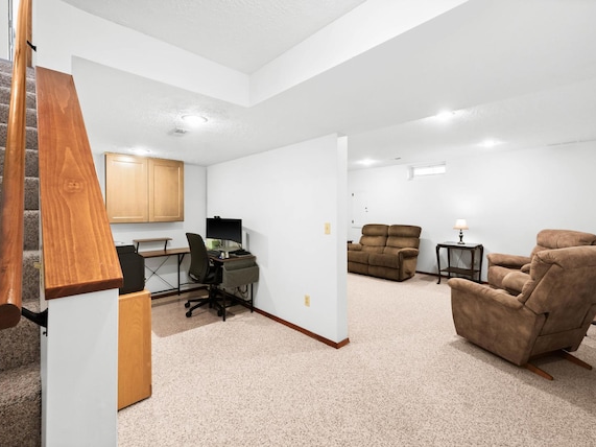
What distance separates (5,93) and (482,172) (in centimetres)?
628

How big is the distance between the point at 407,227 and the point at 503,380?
400 cm

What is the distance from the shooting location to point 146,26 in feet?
5.61

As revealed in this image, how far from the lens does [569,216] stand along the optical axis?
436 cm

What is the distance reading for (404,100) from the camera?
2.17m

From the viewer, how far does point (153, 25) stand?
5.58 ft

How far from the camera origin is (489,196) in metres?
5.16

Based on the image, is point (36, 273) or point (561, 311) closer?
point (36, 273)

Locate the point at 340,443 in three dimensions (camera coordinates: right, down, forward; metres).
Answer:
(0.25, 1.30, 1.69)

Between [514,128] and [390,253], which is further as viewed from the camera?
[390,253]

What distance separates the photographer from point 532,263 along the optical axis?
219 cm

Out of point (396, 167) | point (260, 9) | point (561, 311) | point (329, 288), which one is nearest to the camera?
point (260, 9)

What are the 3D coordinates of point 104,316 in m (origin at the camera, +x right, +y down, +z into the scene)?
(-0.42, 0.20, 0.63)

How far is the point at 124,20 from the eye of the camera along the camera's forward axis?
1.67m

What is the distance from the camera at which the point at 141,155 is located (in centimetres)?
435

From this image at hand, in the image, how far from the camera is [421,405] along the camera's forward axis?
200cm

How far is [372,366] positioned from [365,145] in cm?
325

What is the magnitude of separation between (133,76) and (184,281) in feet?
12.7

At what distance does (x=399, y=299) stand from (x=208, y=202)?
11.9 ft

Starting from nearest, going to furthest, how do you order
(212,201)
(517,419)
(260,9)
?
(260,9), (517,419), (212,201)

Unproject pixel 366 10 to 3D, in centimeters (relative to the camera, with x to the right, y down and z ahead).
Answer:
(36, -111, 150)

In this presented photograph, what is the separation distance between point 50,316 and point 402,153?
535cm

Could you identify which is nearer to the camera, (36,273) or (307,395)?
(36,273)
